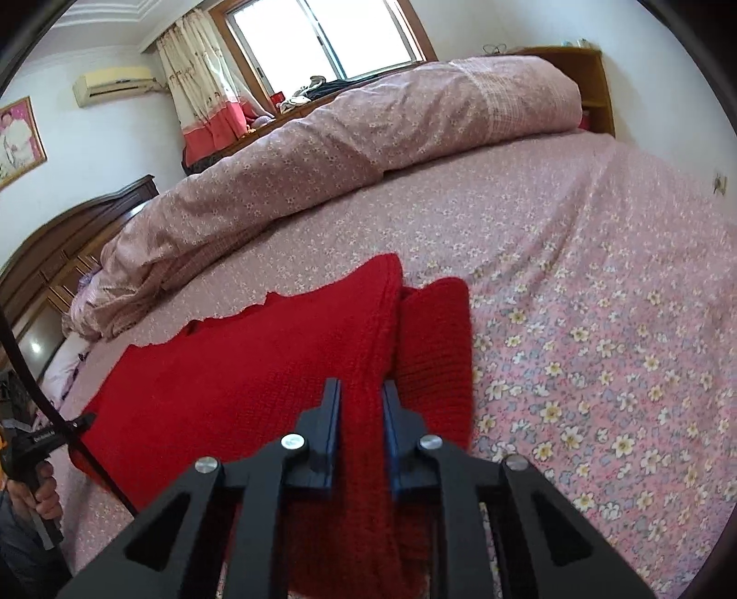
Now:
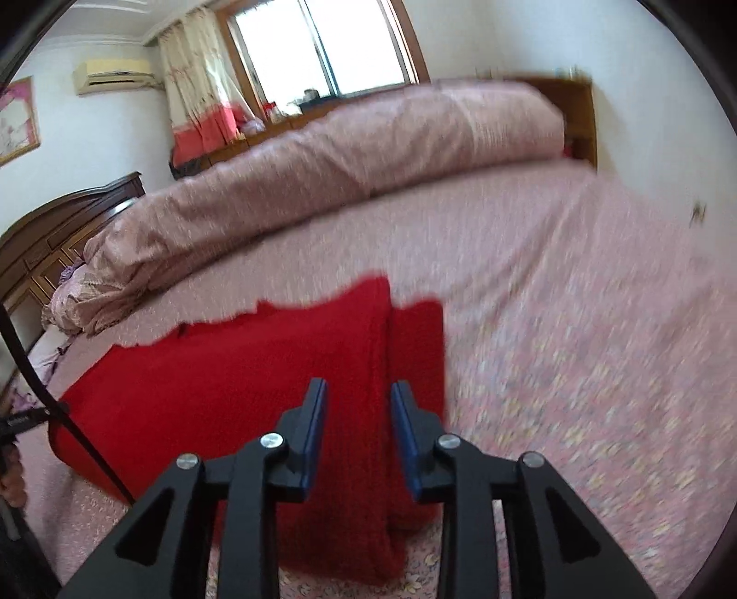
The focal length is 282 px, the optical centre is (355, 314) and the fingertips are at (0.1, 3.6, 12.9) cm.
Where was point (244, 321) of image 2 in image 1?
[253, 314]
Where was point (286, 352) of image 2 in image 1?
[297, 346]
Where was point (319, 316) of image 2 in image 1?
[328, 306]
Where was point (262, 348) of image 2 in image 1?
[273, 342]
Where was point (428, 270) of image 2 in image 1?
[450, 251]
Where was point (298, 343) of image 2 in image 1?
[309, 336]
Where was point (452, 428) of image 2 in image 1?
[482, 436]
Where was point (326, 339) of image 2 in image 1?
[337, 331]
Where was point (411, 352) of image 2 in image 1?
[431, 343]
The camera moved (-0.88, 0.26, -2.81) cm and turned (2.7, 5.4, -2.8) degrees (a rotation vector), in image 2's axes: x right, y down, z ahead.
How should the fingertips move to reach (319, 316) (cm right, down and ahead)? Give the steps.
In image 1: (328, 306)
Lens distortion: small
With the camera's turn undone = (328, 306) rotated by (-2.7, -5.4, 2.8) degrees = (301, 317)
Shift in x = 301 - 319 = -18 px
Pixels from centre = 301 - 355 = -54 px
Depth = (focal length * move right - pixels from centre * move ahead) / shift = (282 * (-0.88) - (-54) * (-2.81)) / (-18) = (-248.16 - 151.74) / (-18) = -399.9 / (-18) = 22.2 cm
Right of the camera = (x - centre x) * depth / focal length = (319 - 355) * 22.2 / 282 = -2.8 cm
Down from the camera = (y - centre y) * depth / focal length = (316 - 314) * 22.2 / 282 = 0.2 cm
Offset = (right, down, depth) - fingertips = (-2.8, 0.2, 22.2) - (0.1, 3.6, 12.9) = (-2.9, -3.4, 9.3) cm
Between the fingers? no
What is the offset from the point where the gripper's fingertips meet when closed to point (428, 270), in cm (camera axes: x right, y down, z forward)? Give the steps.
In image 1: (450, 251)
Lens distortion: small
With the camera's turn undone = (450, 251) rotated by (-2.7, -5.4, 2.8) degrees = (423, 270)
Shift in x = 423 - 428 = -5 px, too small to triangulate
Depth by eye ≈ 27.4 cm
Right of the camera ≈ 7.3 cm
Down from the camera ≈ -4.5 cm
Offset = (right, down, depth) - fingertips = (7.3, -4.5, 27.4) - (0.1, 3.6, 12.9) = (7.2, -8.1, 14.5) cm
Between the fingers? no
